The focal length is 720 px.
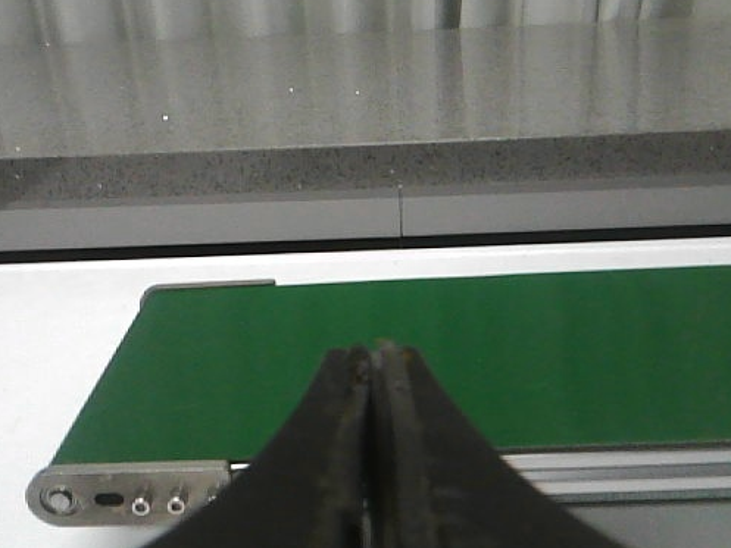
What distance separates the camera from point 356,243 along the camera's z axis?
24.89 inches

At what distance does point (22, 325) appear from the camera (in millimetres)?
538

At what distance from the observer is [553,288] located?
40.9 centimetres

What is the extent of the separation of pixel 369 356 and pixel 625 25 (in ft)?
3.464

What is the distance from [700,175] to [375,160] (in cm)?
26.6

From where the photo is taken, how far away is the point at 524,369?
0.341m

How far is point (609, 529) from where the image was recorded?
341mm

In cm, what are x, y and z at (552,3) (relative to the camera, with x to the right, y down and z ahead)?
(26.5, -38.4, 100.7)

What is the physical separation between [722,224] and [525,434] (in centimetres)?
41.5

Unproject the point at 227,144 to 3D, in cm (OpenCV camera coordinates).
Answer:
(-11.5, -10.8, 59.8)

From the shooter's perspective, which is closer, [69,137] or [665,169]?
[665,169]

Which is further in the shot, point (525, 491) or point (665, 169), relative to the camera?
point (665, 169)

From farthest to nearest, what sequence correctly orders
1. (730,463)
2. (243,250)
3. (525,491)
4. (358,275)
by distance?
(243,250), (358,275), (730,463), (525,491)

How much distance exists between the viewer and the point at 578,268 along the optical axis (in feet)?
1.895

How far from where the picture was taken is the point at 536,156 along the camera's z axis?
1.909 feet

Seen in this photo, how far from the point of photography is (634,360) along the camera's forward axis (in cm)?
34.2

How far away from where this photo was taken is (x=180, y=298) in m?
0.421

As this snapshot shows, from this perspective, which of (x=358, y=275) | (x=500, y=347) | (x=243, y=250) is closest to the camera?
(x=500, y=347)

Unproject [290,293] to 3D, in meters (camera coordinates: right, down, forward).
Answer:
(-0.044, 0.011, 0.421)

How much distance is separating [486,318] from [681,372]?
98 millimetres

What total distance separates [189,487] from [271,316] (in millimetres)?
124

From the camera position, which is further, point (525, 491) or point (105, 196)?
point (105, 196)

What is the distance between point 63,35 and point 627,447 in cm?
100.5
